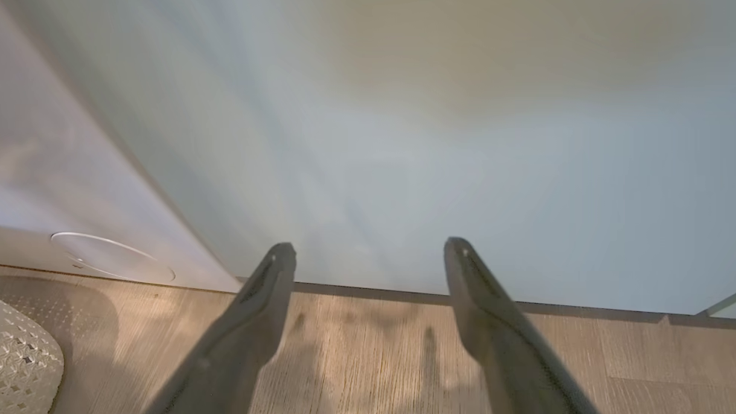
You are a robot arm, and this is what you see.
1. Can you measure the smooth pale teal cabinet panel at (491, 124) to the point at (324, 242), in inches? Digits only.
6.0
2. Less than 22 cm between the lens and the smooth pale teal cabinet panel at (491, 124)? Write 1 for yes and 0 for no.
1
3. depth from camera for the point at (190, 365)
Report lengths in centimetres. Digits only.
6.6
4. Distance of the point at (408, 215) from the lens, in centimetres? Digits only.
22.6
